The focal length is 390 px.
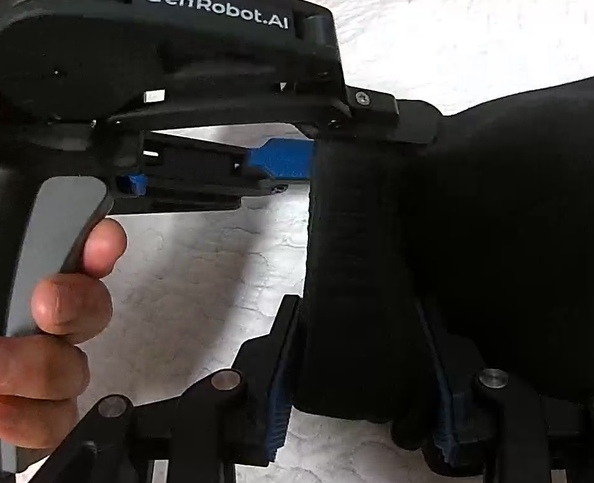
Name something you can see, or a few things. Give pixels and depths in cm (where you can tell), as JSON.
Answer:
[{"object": "white quilt", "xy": [535, 11], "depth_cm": 17.6}, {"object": "black pants", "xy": [586, 213]}]

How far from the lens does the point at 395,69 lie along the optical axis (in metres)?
0.227

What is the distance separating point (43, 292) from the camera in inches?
3.60

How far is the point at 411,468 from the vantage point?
119mm

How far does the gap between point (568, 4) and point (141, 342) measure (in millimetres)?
350

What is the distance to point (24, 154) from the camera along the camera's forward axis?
84 mm

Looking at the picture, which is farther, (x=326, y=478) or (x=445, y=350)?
(x=326, y=478)

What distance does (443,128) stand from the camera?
0.147m

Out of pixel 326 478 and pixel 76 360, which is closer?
pixel 76 360

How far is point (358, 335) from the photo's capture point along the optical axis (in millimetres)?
108

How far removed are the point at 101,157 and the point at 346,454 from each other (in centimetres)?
13.2

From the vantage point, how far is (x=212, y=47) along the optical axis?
82 mm

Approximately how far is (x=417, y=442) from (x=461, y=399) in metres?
0.055

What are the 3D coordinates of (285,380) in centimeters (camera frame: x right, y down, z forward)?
(-0.4, 3.5, 9.5)

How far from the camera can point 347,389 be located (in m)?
0.105

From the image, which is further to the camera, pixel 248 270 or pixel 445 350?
pixel 248 270

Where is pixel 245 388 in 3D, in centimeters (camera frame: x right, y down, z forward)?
(-1.2, 3.3, 8.3)
